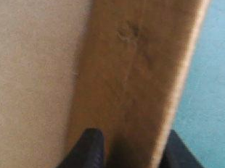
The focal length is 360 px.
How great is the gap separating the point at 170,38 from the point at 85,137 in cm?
4.1

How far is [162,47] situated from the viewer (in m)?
0.095

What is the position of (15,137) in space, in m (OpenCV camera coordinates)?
(-0.053, 0.029, 0.201)

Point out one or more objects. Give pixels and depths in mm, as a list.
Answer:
- box [2, 49]: 189 mm

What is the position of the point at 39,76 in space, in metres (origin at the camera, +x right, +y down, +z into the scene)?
(-0.039, -0.004, 0.192)

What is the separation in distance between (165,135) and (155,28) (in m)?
0.030

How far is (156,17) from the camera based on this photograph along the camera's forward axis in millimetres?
101

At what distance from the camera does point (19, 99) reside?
19.6cm

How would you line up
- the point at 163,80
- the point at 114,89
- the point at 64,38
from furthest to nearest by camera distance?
the point at 64,38
the point at 114,89
the point at 163,80

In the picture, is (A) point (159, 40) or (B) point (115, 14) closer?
(A) point (159, 40)

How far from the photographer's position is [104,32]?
0.493ft

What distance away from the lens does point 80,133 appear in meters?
0.171

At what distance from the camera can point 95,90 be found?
0.153 m

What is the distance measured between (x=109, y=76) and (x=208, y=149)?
0.326 ft

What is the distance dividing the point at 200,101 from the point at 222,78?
18 millimetres

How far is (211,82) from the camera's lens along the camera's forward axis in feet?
0.653

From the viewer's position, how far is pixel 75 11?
183 mm

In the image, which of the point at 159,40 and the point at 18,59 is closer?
the point at 159,40
